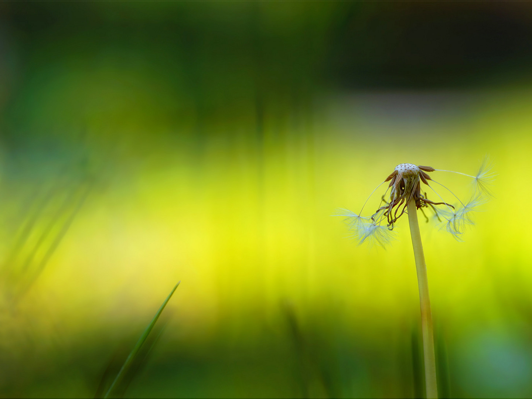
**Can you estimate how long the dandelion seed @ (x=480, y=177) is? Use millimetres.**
around 20 mm

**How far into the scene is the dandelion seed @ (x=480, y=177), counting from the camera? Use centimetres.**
around 12.3 cm

